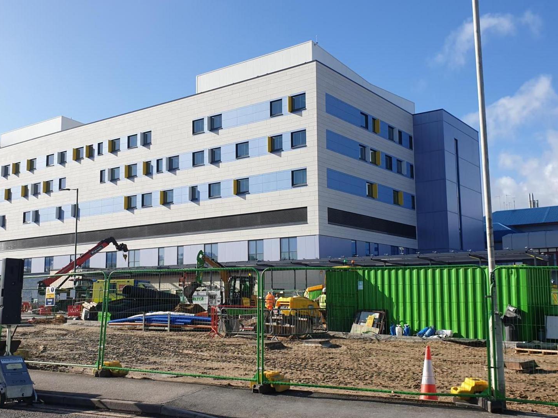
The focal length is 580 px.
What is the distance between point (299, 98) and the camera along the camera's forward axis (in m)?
44.7

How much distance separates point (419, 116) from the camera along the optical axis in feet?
182

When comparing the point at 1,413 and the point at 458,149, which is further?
the point at 458,149

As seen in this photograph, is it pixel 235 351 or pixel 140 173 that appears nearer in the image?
pixel 235 351

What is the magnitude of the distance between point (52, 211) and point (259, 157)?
26.1 metres

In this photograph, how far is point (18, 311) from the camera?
10.2 meters

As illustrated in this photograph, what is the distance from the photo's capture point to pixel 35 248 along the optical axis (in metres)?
60.0

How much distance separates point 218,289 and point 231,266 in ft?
47.8

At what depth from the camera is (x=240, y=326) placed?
71.5 feet

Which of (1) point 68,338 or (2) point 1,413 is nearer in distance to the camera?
(2) point 1,413

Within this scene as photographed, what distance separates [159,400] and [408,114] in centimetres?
4999

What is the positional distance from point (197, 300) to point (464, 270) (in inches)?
485

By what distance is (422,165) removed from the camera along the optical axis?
5461 cm

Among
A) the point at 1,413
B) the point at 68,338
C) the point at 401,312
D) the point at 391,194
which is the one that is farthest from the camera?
the point at 391,194

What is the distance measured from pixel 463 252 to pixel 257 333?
32233mm

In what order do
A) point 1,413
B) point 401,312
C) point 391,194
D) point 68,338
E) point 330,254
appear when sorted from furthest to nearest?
1. point 391,194
2. point 330,254
3. point 401,312
4. point 68,338
5. point 1,413

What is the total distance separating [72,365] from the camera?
12210mm

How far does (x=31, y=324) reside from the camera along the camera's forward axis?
2063 centimetres

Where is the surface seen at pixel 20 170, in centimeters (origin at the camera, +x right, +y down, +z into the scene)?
(-2893, -432, 6338)

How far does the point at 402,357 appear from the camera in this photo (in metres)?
15.9

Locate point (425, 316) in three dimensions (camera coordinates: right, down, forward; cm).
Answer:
(519, 381, 2097)

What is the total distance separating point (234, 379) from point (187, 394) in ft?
3.85

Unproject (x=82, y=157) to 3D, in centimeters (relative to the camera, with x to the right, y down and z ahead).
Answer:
(-1982, -519, 5758)
